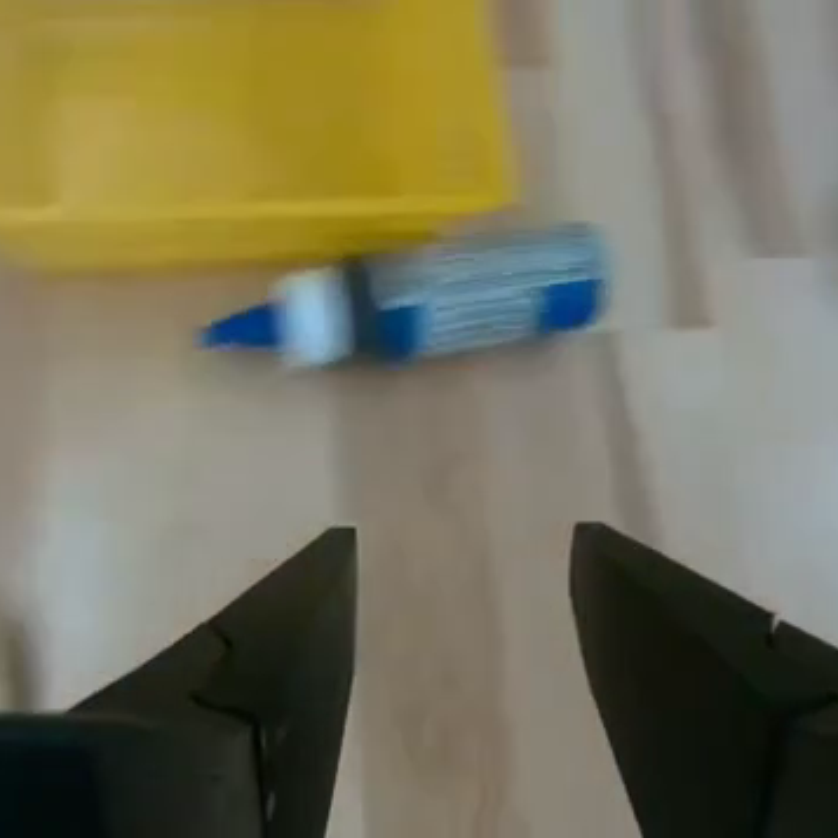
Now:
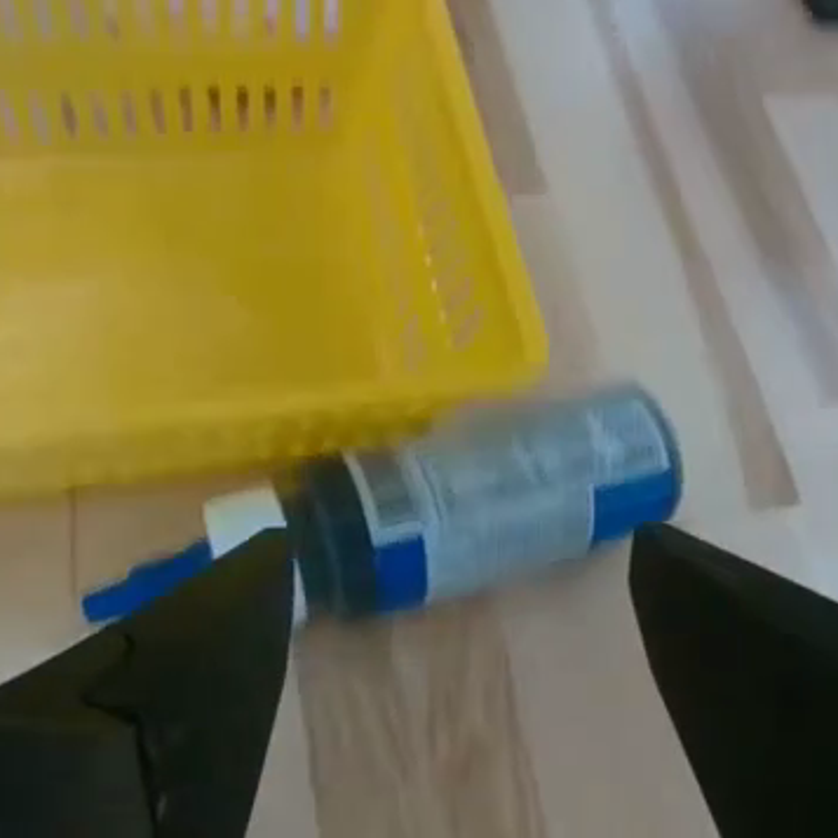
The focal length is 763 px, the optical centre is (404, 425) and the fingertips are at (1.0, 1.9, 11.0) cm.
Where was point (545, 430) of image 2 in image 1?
[515, 248]
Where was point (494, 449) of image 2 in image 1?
[477, 257]
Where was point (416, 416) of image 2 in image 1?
[425, 226]
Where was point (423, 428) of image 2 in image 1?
[430, 236]
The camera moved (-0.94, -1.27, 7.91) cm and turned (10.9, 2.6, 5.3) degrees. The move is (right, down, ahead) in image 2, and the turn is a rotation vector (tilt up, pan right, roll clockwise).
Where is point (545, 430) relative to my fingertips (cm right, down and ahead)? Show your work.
Same point in image 1: (515, 248)
Lens distortion: small
With the camera's turn undone = (515, 248) rotated by (-10.9, -2.6, -5.3) degrees = (468, 389)
Disparity in x = 468 - 545 = -77 px
Pixels from centre = 468 - 404 = 64 px
Depth = (focal length × move right - pixels from centre × move ahead) / disparity = (763 × (-0.94) - 64 × 7.91) / (-77) = (-717.22 - 506.24) / (-77) = -1223.46 / (-77) = 15.9 cm
Right of the camera = (x - centre x) × depth / focal length = (545 - 404) × 15.9 / 763 = 2.9 cm
Down from the camera = (y - centre y) × depth / focal length = (430 - 425) × 15.9 / 763 = 0.1 cm
Offset = (right, down, depth) - fingertips = (2.9, 0.1, 15.9) - (1.0, 1.9, 11.0) = (1.9, -1.8, 4.9) cm
Between the fingers? no
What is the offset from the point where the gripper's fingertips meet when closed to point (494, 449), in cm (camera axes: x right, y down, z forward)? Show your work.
Same point in image 1: (477, 257)
Lens distortion: small
With the camera's turn undone = (477, 257) rotated by (-10.9, -2.6, -5.3) degrees = (432, 401)
Disparity in x = 432 - 494 = -62 px
Pixels from centre = 432 - 404 = 28 px
Depth = (focal length × move right - pixels from centre × move ahead) / disparity = (763 × (-0.94) - 28 × 7.91) / (-62) = (-717.22 - 221.48) / (-62) = -938.7 / (-62) = 15.1 cm
Right of the camera = (x - centre x) × depth / focal length = (494 - 404) × 15.1 / 763 = 1.8 cm
Down from the camera = (y - centre y) × depth / focal length = (449 - 425) × 15.1 / 763 = 0.5 cm
Offset = (right, down, depth) - fingertips = (1.8, 0.5, 15.1) - (1.0, 1.9, 11.0) = (0.8, -1.4, 4.1) cm
Between the fingers? no
